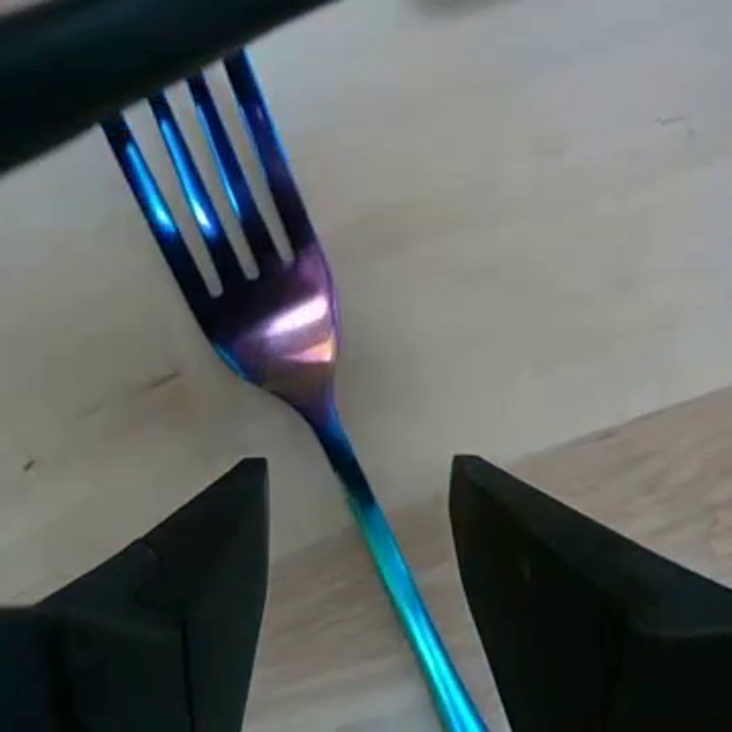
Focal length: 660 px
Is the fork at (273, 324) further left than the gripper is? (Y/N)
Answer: Y
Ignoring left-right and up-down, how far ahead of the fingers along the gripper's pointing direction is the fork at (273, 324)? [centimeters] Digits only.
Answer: 1.4
